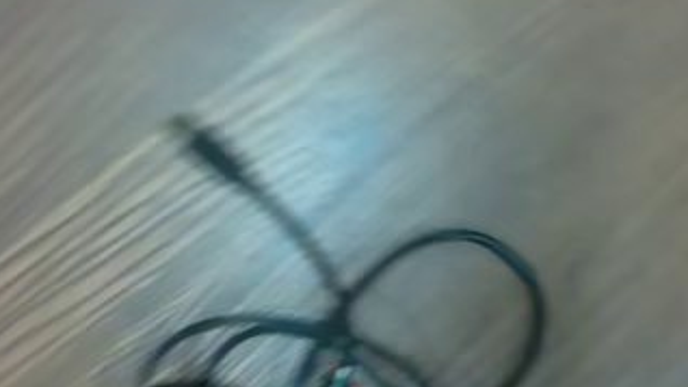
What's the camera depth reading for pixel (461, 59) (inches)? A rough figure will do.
13

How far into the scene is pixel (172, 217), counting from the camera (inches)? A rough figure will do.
13

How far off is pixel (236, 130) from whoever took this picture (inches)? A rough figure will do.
13

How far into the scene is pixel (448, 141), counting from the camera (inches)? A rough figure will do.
13

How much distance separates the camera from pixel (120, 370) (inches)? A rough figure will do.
13

